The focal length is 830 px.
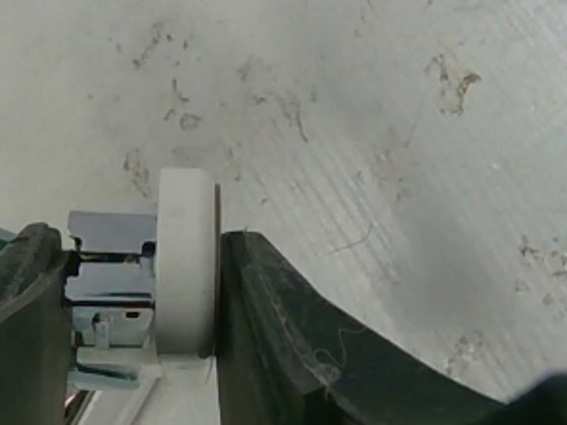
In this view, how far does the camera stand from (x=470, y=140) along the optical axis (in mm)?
279

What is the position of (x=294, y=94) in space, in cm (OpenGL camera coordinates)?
(0.3, 4.4, -31.1)

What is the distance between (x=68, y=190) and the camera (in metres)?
0.364

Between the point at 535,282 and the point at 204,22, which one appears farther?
the point at 204,22

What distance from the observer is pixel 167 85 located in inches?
13.35

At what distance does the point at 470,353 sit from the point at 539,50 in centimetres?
9.7

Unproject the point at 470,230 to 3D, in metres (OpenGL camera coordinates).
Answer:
(0.058, -0.005, -0.278)

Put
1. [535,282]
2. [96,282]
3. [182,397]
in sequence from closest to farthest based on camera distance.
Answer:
[96,282], [535,282], [182,397]

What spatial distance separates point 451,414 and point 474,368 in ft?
0.690

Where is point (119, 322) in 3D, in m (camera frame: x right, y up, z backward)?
(-0.025, -0.017, -0.126)

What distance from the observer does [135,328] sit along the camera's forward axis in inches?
5.00

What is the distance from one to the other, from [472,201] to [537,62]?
0.157ft

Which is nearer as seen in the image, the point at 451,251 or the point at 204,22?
the point at 451,251

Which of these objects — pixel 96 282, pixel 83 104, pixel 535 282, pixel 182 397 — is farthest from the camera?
pixel 83 104

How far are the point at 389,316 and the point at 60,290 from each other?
0.188 m

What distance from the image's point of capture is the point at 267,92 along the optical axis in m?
0.316

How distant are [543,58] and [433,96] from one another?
0.117 ft

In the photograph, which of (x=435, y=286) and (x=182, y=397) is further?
(x=182, y=397)

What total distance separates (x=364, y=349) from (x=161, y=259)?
40 millimetres

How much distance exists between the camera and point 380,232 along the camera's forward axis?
0.293 meters

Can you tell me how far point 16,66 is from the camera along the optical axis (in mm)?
385

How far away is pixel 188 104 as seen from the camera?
13.14 inches

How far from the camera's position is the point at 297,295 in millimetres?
109
